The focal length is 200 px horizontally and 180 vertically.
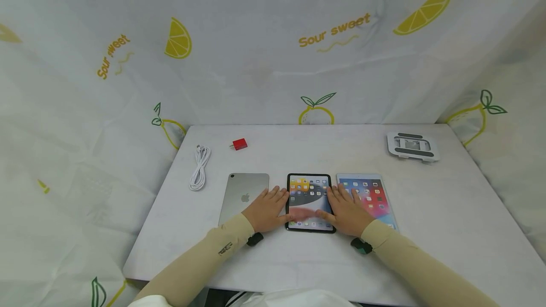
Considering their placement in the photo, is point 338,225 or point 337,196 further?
point 337,196

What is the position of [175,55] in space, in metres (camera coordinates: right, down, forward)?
(-0.256, -0.305, 0.557)

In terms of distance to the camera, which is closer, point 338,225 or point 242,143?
point 338,225

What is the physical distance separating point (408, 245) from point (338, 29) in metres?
0.55

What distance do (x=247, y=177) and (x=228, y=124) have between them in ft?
0.94

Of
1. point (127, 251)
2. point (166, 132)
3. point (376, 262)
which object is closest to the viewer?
point (376, 262)

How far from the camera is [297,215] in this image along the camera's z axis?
555 millimetres

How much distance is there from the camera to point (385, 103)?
674mm

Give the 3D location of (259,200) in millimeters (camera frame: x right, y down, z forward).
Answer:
(-22, 140, 538)

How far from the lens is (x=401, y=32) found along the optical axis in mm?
507

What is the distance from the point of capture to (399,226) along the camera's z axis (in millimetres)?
522

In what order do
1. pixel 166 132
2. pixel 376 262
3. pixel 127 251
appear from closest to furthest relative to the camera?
pixel 376 262 < pixel 127 251 < pixel 166 132

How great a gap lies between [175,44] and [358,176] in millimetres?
660

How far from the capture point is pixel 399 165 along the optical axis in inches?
24.40

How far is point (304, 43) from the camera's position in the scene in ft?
1.66

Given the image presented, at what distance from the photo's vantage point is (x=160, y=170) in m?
0.69

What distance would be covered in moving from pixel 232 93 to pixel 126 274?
64.0 centimetres

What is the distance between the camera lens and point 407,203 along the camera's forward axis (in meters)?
0.55

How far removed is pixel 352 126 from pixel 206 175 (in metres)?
0.56

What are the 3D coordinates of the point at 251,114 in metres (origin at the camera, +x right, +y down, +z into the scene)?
(-0.058, -0.160, 0.742)

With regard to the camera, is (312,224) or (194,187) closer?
(312,224)

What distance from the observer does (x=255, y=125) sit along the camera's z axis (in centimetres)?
78.2

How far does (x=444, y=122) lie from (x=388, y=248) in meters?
0.60
